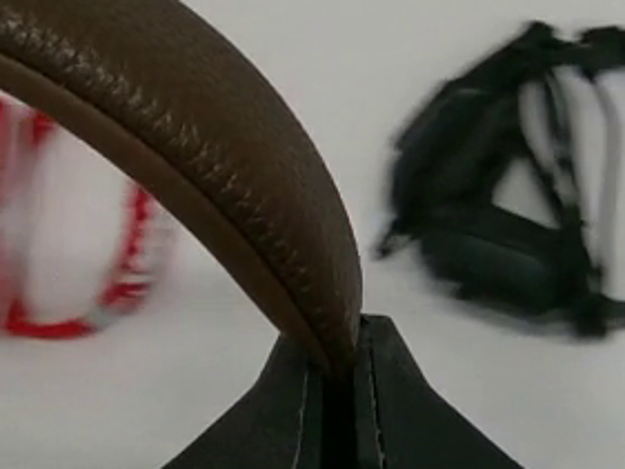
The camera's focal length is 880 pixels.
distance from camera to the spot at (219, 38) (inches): 4.4
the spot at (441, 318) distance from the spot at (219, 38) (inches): 15.6
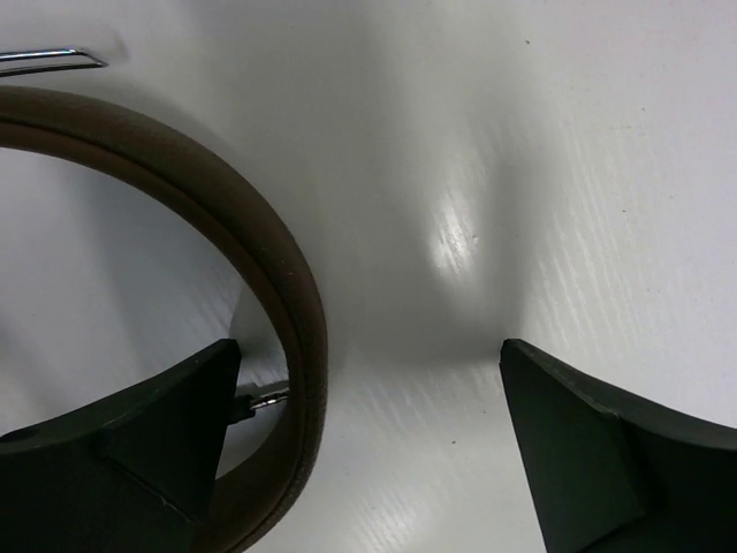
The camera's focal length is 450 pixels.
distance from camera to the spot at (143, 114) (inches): 5.1
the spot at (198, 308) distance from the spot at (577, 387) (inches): 4.5
